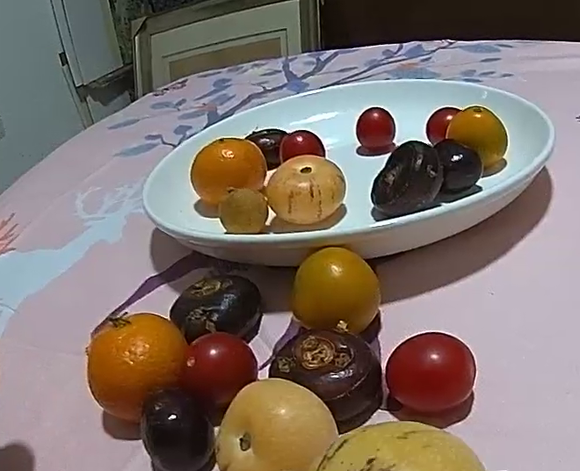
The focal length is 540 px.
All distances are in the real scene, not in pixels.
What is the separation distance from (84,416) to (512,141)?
0.965 ft

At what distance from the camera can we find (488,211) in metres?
0.245

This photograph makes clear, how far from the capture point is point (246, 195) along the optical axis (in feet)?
0.960

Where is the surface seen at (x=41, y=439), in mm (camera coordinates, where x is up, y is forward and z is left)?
(-86, 219, 119)

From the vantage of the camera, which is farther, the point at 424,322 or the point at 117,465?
the point at 424,322

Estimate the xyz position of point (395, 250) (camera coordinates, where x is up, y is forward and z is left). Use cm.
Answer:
(-0.7, 24.2, -4.7)

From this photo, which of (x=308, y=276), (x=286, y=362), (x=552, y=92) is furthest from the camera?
(x=552, y=92)

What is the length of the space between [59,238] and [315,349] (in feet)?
0.942

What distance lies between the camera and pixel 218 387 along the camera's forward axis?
0.194m

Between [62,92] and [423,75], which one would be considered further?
[62,92]

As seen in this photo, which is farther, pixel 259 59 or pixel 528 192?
pixel 259 59

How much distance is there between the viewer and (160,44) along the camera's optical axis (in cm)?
163.3

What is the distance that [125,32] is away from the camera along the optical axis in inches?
66.94

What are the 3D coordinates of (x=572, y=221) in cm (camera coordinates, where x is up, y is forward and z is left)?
(1.2, 26.4, -15.0)

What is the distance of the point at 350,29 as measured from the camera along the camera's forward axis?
1416 millimetres

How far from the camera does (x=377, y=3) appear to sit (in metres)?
1.357

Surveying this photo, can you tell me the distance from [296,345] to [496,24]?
1.304m

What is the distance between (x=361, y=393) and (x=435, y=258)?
10.4 cm

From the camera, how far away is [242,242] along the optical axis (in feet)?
0.797

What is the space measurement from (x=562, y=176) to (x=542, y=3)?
1.114 meters

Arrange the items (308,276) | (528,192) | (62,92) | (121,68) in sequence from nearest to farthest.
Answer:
1. (308,276)
2. (528,192)
3. (62,92)
4. (121,68)

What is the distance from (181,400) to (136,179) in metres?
0.317

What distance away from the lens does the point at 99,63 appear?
165.2 cm
